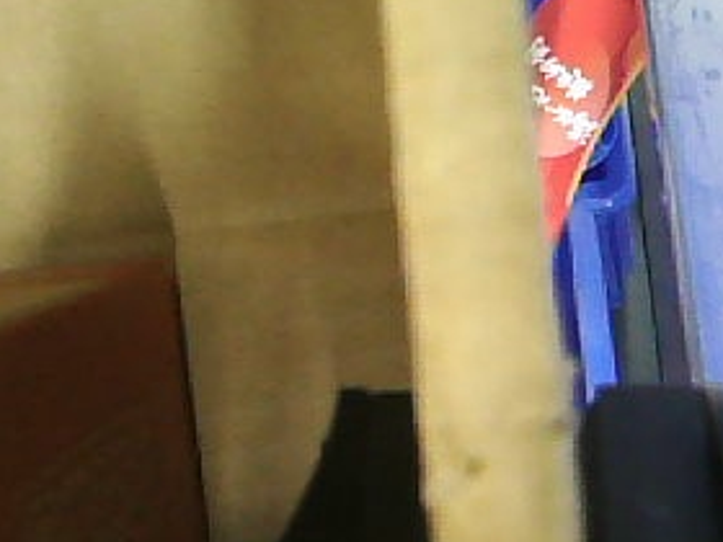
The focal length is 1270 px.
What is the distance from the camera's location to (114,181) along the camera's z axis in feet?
0.840

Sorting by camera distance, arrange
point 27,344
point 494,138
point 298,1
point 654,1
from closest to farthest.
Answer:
point 494,138, point 27,344, point 298,1, point 654,1

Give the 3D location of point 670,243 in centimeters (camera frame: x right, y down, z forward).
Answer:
(8.8, -0.7, 35.7)

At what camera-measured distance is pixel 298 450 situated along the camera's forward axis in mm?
250

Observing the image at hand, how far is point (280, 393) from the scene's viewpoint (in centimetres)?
25.3

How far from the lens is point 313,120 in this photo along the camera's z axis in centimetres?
24.9

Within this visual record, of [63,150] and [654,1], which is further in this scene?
[654,1]

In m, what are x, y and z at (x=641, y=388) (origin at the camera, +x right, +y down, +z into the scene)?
(0.023, 0.010, 0.103)

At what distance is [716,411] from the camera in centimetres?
9.9

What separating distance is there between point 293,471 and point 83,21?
0.314 feet

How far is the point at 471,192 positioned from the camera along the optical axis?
0.071 metres

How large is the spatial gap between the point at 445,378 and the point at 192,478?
184mm

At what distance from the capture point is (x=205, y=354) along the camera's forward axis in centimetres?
25.5

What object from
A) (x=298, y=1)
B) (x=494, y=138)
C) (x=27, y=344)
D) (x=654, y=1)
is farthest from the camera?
(x=654, y=1)

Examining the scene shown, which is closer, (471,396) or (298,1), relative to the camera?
(471,396)

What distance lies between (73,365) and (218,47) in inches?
3.31

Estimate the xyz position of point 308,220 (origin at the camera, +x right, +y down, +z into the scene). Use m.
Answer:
(-0.010, -0.010, 0.252)

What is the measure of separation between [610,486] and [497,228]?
3.0cm

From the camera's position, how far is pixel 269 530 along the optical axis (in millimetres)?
250

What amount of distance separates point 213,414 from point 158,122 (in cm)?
5.7

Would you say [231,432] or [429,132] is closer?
[429,132]

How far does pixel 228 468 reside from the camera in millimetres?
254
